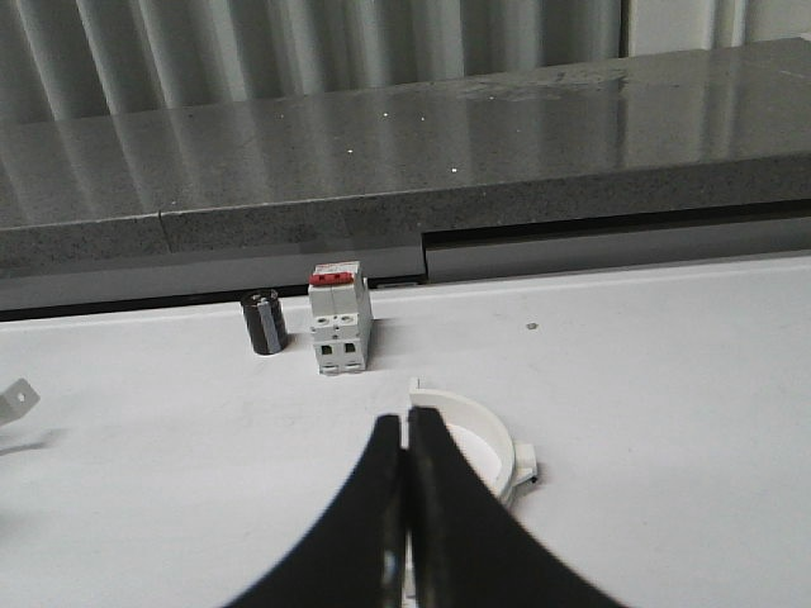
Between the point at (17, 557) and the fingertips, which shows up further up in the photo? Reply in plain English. The fingertips are further up in the photo.
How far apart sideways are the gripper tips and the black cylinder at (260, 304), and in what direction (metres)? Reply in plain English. For the fingers to line up with the black cylinder at (260, 304), the hand should shift 0.117 metres left.
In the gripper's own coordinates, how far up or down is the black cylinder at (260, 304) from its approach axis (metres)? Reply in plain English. The up/down move of the end effector in its own frame that lines it up with the black cylinder at (260, 304) is 0.113 metres down.
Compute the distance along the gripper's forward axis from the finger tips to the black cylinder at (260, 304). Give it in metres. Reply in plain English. Ignoring sideways offset, the black cylinder at (260, 304) is ahead of the fingertips along the gripper's axis by 0.357 metres.
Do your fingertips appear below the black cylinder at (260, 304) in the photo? Yes.
